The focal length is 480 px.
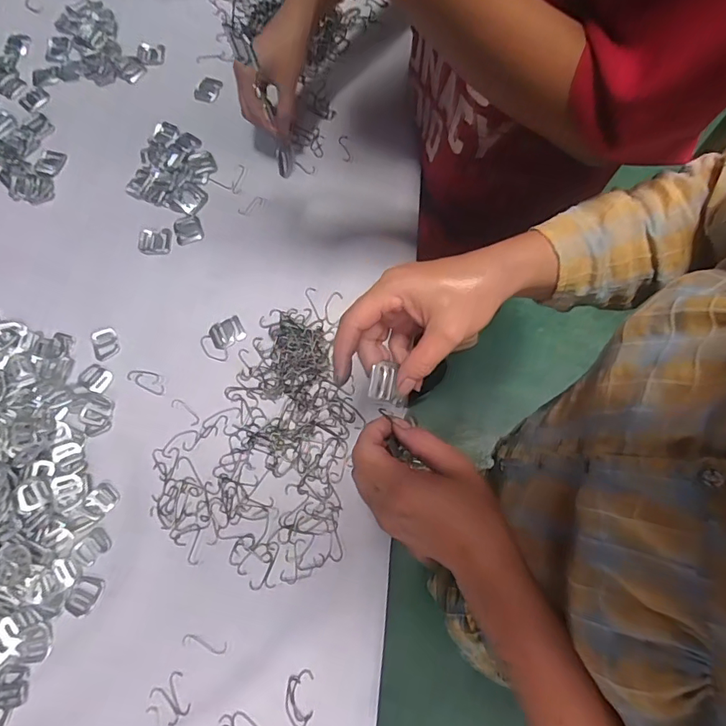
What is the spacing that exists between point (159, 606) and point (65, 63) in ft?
2.212

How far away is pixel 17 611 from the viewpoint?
0.444 metres

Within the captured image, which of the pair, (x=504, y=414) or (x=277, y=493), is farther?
(x=504, y=414)

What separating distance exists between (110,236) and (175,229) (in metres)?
0.075

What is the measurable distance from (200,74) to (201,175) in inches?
6.22

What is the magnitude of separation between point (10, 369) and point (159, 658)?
0.325 metres

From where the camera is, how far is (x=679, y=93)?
25.6cm

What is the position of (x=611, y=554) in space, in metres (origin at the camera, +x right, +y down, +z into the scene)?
(0.131, 0.101, 0.249)

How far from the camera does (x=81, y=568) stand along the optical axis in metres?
0.458

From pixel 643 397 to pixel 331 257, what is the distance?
366 millimetres

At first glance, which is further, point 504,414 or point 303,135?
point 504,414

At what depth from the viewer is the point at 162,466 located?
0.483m

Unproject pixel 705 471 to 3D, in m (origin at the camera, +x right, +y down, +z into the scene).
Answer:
(0.160, 0.051, 0.220)

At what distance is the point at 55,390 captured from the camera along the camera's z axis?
50.9 cm

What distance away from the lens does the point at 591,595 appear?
254 mm

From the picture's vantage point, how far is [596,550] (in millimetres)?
257

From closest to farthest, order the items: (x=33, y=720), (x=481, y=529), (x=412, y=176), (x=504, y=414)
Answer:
1. (x=481, y=529)
2. (x=33, y=720)
3. (x=412, y=176)
4. (x=504, y=414)

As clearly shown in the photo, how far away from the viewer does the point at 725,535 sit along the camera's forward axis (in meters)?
0.207

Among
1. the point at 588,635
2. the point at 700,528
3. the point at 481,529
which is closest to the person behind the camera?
the point at 700,528

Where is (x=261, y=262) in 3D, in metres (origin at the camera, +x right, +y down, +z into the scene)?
(-0.114, -0.114, 0.548)

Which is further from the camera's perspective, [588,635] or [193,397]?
[193,397]

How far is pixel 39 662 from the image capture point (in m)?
0.435

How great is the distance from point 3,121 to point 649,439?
0.783 m
